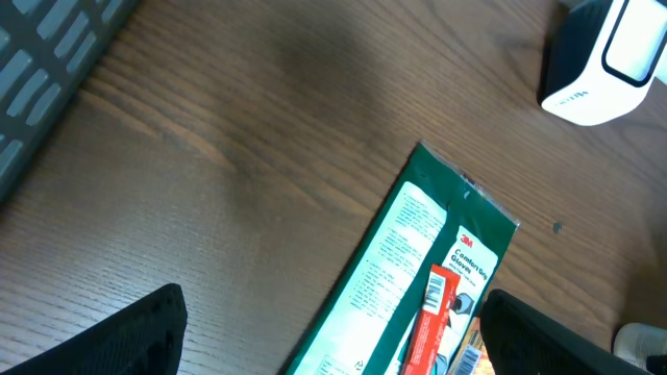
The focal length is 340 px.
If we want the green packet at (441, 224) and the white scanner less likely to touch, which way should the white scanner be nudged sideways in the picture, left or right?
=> Right
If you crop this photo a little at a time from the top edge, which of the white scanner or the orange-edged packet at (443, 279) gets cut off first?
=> The white scanner
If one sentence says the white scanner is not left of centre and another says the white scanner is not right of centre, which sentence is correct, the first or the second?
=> The first
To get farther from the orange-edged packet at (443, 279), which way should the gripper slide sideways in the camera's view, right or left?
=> Left
